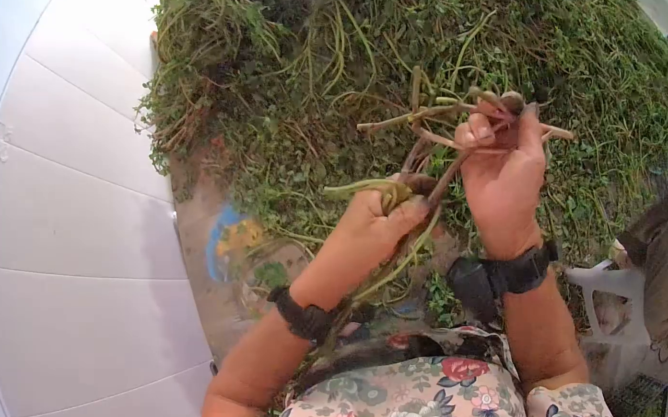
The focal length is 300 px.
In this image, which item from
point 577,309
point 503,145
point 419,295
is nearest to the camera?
point 503,145

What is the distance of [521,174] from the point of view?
20.0 cm

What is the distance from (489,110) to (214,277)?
0.456 metres

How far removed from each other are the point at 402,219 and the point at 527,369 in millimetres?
211

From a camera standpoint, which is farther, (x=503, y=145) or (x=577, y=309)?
(x=577, y=309)

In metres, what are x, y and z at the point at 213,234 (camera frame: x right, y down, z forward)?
(-0.205, 0.043, 0.471)

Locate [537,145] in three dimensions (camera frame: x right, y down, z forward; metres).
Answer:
(0.168, -0.053, 0.198)

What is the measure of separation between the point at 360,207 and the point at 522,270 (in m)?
0.158

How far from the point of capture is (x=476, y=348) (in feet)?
1.000

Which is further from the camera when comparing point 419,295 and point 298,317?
point 419,295

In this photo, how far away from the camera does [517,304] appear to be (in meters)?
0.228

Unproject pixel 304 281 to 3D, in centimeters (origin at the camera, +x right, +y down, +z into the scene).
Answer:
(-2.6, 6.4, 25.1)

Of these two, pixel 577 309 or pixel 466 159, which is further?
pixel 577 309

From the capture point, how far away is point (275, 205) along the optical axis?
44.6 centimetres

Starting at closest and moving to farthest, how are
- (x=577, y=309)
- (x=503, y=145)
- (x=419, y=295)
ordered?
(x=503, y=145)
(x=419, y=295)
(x=577, y=309)

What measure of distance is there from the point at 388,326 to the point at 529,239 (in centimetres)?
24.2

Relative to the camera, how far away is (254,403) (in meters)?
0.249

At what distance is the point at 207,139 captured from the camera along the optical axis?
0.513m

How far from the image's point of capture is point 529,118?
0.654ft

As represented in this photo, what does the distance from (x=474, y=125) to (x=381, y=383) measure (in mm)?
257

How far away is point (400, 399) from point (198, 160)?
0.500 m

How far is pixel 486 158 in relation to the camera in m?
0.234

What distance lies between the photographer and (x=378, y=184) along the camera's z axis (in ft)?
0.881
